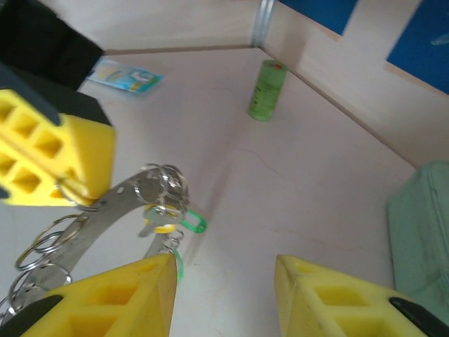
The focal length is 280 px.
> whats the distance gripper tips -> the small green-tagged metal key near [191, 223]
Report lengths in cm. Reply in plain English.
Straight-line range from the fingertips to the small green-tagged metal key near [191, 223]: 26.7 cm.
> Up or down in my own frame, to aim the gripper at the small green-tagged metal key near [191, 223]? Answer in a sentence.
In gripper coordinates, the vertical direction toward the small green-tagged metal key near [191, 223] is down.
